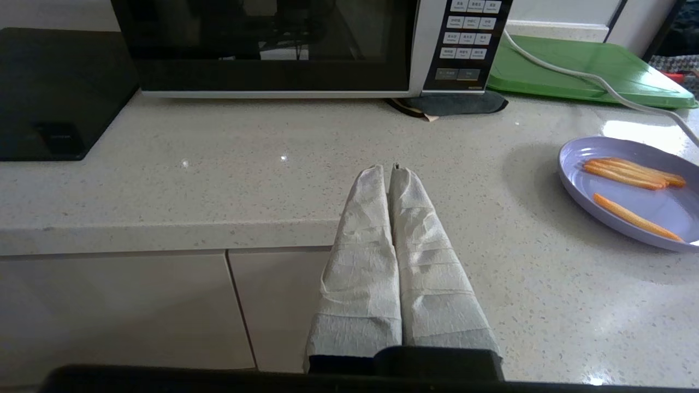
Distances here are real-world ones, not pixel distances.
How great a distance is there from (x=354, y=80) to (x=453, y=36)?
0.465 feet

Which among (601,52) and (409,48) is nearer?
(409,48)

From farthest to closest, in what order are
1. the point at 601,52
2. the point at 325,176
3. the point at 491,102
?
the point at 601,52, the point at 491,102, the point at 325,176

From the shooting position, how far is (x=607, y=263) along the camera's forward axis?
0.342 metres

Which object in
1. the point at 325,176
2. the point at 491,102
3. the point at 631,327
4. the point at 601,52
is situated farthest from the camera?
the point at 601,52

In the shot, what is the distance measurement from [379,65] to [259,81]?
162 mm

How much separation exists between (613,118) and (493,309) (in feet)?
1.542

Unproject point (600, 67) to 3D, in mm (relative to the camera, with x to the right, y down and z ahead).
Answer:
(494, -257, 689)

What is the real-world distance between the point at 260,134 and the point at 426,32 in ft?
0.814

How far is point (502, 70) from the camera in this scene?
626 millimetres

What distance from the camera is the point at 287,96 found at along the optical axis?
488 millimetres

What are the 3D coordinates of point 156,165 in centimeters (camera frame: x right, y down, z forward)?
(-22.5, -3.7, 40.4)

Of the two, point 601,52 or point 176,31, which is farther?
point 601,52

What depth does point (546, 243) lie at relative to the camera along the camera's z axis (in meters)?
0.355

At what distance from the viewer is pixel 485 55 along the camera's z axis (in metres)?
0.485

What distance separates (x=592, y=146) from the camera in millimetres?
477

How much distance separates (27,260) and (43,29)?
0.575m

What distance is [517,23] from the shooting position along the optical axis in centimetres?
79.1

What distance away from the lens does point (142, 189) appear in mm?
372

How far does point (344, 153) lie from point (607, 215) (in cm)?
29.7

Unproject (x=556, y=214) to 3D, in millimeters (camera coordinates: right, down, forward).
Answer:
(227, 18, 387)

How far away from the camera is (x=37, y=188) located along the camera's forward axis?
364 mm

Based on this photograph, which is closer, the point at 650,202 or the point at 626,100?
the point at 650,202
